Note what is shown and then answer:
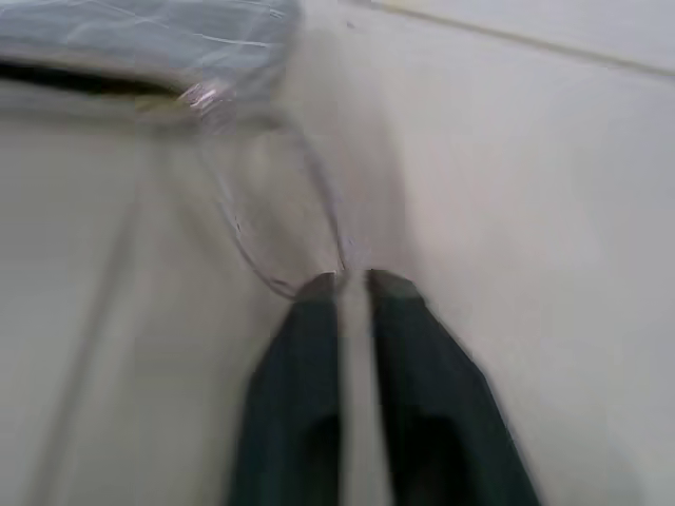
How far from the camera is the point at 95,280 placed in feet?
0.352

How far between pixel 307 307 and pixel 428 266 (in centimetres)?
5.8

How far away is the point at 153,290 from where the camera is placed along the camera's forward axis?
10.5 cm

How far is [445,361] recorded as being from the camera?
0.068 m

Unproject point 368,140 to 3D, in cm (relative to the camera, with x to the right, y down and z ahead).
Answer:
(1.2, -3.7, 13.6)

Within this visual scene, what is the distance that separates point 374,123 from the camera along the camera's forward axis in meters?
0.145

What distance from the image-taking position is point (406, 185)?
138mm

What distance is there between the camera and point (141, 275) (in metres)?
0.108

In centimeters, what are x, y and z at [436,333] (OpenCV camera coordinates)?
(1.8, 1.4, 7.4)

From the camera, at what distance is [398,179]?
0.442ft

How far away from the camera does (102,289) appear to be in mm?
106

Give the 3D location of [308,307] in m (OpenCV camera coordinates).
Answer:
(-0.004, 0.010, 0.076)

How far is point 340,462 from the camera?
0.067 meters
